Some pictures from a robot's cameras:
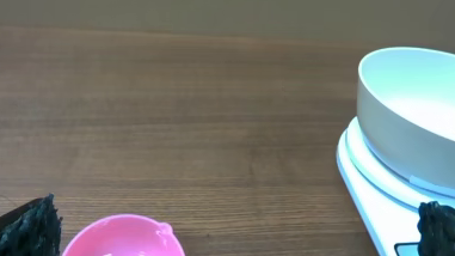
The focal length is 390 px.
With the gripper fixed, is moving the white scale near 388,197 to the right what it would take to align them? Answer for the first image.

Nope.

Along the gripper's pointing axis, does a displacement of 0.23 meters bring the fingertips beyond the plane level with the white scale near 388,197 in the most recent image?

Yep.

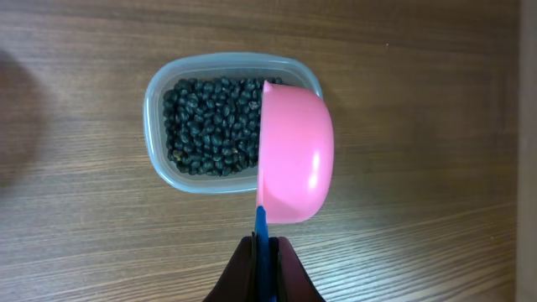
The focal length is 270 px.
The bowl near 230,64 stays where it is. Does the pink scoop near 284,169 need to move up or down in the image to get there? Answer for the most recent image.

Up.

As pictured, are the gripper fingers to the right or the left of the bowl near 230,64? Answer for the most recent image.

Right.

